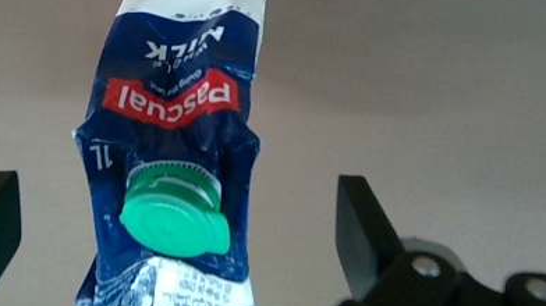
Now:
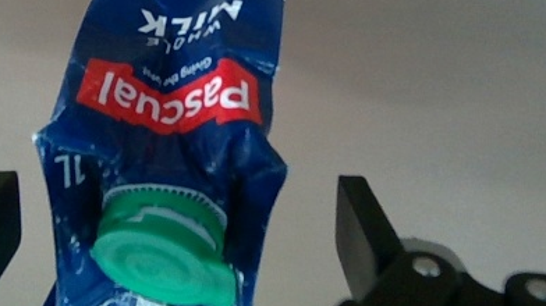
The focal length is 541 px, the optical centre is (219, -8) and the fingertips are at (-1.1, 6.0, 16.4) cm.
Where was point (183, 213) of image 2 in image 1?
[186, 179]
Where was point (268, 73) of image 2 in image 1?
[246, 78]
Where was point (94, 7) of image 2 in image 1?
[109, 42]
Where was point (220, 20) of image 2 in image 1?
[207, 42]
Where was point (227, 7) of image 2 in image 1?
[212, 32]
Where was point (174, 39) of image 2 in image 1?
[173, 61]
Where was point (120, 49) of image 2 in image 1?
[132, 70]
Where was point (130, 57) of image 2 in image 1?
[140, 76]
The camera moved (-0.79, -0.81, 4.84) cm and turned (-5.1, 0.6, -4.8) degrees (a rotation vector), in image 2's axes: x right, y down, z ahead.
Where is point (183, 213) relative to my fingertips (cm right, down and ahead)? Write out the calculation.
Same point in image 1: (186, 179)
Lens distortion: small
Corrected for the turn = (186, 179) rotated by (5.1, -0.6, 4.8) degrees = (168, 123)
Disparity in y = 123 - 213 = -90 px
Pixels from centre = 123 - (-8) = 131 px
Depth = (focal length * move down - pixels from centre * move ahead) / disparity = (541 * (-0.81) - 131 * 4.84) / (-90) = (-438.21 - 634.04) / (-90) = -1072.25 / (-90) = 11.9 cm
Right of the camera = (x - centre x) * depth / focal length = (183 - 219) * 11.9 / 541 = -0.8 cm
Down from the camera = (y - centre y) * depth / focal length = (213 - (-8)) * 11.9 / 541 = 4.9 cm
From the fingertips = (right, down, depth) - fingertips = (-0.8, 4.9, 11.9) - (-1.1, 6.0, 16.4) = (0.3, -1.1, -4.5) cm
Is that point where the fingertips would close? maybe
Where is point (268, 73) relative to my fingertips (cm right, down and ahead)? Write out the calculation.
Same point in image 1: (246, 78)
Lens distortion: small
Corrected for the turn = (246, 78) rotated by (5.1, -0.6, 4.8) degrees = (235, 31)
Disparity in y = 31 - 73 = -42 px
Pixels from centre = 31 - (-8) = 39 px
Depth = (focal length * move down - pixels from centre * move ahead) / disparity = (541 * (-0.81) - 39 * 4.84) / (-42) = (-438.21 - 188.76) / (-42) = -626.97 / (-42) = 14.9 cm
Right of the camera = (x - centre x) * depth / focal length = (268 - 219) * 14.9 / 541 = 1.3 cm
Down from the camera = (y - centre y) * depth / focal length = (73 - (-8)) * 14.9 / 541 = 2.2 cm
From the fingertips = (right, down, depth) - fingertips = (1.3, 2.2, 14.9) - (-1.1, 6.0, 16.4) = (2.4, -3.8, -1.5) cm
Is that point where the fingertips would close? no
